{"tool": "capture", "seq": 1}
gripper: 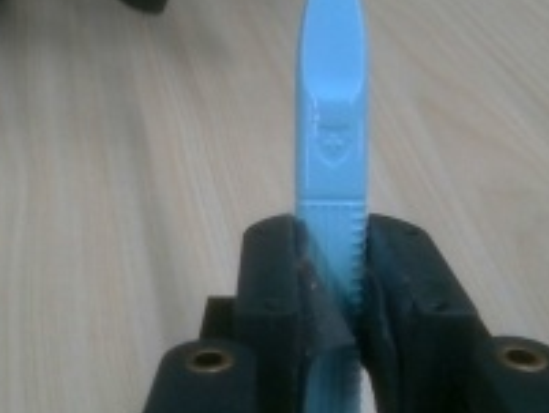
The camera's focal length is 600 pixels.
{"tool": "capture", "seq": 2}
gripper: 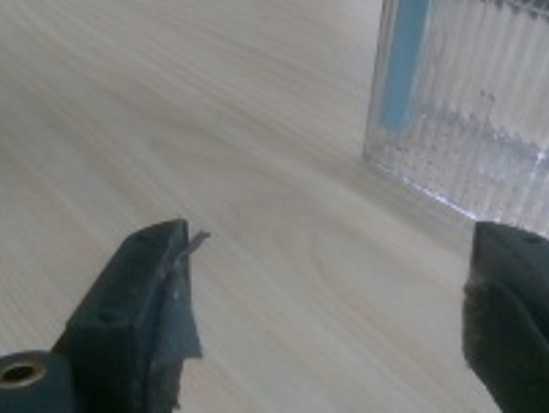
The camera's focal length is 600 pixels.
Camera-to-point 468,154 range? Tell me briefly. Roughly 225 mm.
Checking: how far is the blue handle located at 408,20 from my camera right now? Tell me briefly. That's 220 mm.
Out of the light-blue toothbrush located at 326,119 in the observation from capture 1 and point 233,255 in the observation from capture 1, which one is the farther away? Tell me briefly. Looks like point 233,255 in the observation from capture 1.
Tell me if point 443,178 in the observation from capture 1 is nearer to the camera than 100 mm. no
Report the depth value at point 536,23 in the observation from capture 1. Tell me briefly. It's about 303 mm away.
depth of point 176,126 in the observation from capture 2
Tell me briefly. It's about 276 mm away.
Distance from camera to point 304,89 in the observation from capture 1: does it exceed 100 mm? no
